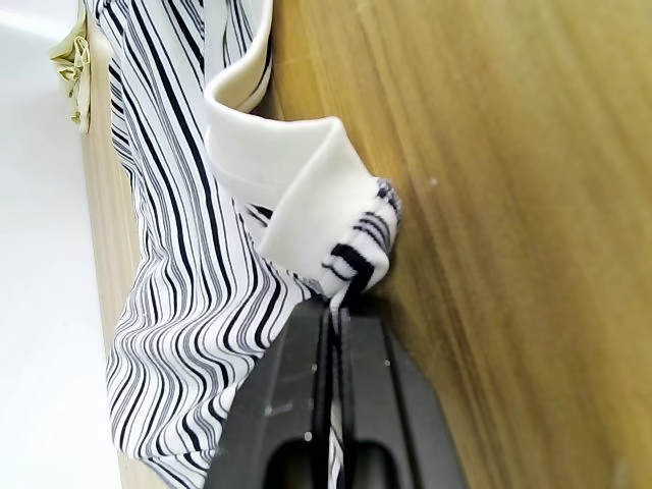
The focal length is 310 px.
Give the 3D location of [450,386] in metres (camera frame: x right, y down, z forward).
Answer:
(0.030, 0.030, 0.077)

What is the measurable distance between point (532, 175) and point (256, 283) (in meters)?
0.101

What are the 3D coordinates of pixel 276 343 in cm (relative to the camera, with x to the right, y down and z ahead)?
(-1.3, 1.9, 7.5)

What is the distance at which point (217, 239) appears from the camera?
0.479 feet

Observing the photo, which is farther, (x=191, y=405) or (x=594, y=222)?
(x=191, y=405)

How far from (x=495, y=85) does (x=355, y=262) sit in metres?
0.049

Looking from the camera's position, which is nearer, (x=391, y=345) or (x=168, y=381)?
(x=391, y=345)

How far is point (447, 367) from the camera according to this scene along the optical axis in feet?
0.251

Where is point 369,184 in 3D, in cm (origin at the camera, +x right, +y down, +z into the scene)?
(1.0, -2.2, 8.2)

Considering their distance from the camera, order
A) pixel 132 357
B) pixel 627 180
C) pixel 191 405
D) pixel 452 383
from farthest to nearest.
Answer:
pixel 132 357, pixel 191 405, pixel 452 383, pixel 627 180

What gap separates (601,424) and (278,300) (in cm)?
9.5

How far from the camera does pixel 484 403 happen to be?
7.4cm

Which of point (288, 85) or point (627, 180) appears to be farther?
point (288, 85)

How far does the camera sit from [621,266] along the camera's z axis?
53mm

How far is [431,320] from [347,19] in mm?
85

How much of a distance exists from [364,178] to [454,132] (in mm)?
24

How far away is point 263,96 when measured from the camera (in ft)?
0.352

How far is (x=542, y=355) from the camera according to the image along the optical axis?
6.3 centimetres

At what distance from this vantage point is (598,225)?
55 mm

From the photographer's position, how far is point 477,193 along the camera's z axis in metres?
0.068

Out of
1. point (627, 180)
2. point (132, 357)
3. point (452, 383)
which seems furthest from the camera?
point (132, 357)

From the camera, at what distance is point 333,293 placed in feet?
0.281

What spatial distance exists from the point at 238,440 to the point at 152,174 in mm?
175
